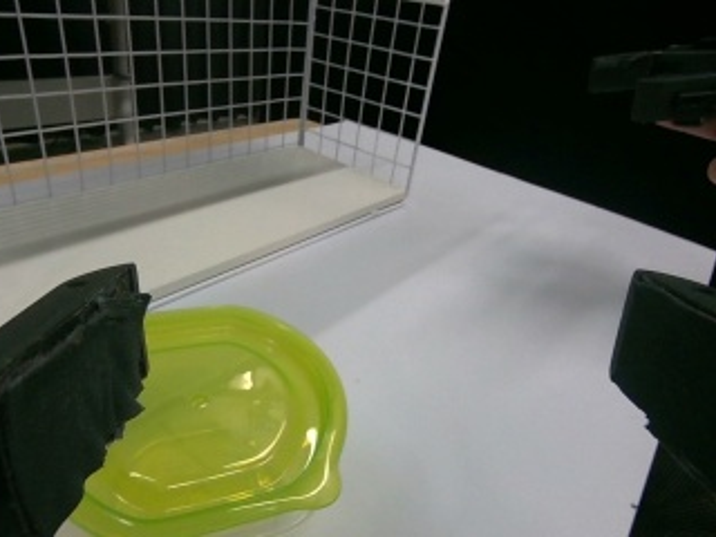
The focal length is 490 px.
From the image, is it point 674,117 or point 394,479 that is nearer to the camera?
point 394,479

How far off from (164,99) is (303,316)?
33.8 centimetres

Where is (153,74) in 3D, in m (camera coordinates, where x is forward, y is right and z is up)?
(0.497, -0.215, 0.203)

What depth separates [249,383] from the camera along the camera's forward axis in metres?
0.183

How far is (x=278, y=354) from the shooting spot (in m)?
0.195

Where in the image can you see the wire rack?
(363, 68)

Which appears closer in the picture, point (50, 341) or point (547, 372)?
point (50, 341)

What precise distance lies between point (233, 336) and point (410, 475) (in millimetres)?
108

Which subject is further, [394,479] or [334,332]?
[334,332]

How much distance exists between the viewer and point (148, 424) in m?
0.164

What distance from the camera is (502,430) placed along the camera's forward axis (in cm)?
26.2

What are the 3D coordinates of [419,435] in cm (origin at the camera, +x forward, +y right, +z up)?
(25.1, 3.1, -8.6)

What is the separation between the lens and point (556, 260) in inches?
17.56

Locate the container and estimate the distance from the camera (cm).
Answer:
[227,424], 16.9 cm

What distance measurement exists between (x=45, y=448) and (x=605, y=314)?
39.5cm

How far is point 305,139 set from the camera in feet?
1.949

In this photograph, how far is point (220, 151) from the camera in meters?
0.542

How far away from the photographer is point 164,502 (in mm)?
143

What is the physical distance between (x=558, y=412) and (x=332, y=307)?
0.499 feet
